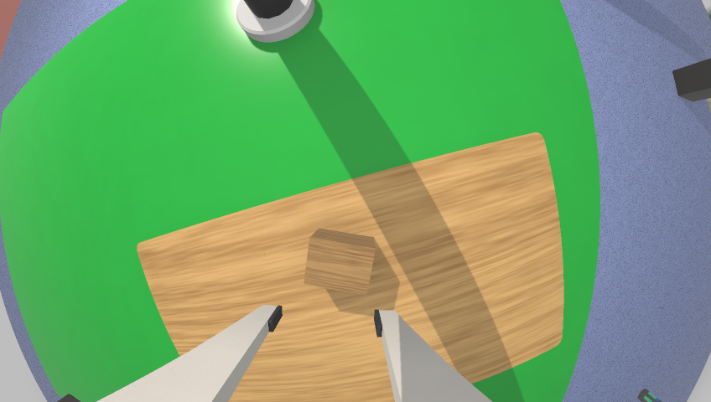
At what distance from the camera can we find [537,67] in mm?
253

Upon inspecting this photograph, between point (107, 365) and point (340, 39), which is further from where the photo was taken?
point (107, 365)

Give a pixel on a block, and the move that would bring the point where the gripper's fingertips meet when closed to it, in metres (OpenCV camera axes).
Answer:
[339, 261], offset (0.000, -0.001, 0.107)

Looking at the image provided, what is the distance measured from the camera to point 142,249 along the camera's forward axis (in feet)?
0.927

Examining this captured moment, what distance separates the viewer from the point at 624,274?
0.857 metres

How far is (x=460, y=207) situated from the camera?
26.6 centimetres

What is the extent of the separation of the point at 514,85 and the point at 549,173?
0.354ft

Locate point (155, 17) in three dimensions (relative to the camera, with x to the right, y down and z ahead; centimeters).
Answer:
(-29.4, -27.1, 26.3)

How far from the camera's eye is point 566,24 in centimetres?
24.5

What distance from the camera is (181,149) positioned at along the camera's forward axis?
27.3 cm

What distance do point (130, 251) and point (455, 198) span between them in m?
0.419

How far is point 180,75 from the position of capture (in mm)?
268

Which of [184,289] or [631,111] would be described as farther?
[631,111]

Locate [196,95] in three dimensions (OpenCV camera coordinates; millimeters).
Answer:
(-186, -124, 269)

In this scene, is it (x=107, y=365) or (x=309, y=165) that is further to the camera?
(x=107, y=365)

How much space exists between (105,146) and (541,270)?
607mm

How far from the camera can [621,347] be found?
88.2 centimetres

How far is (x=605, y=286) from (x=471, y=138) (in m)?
1.300
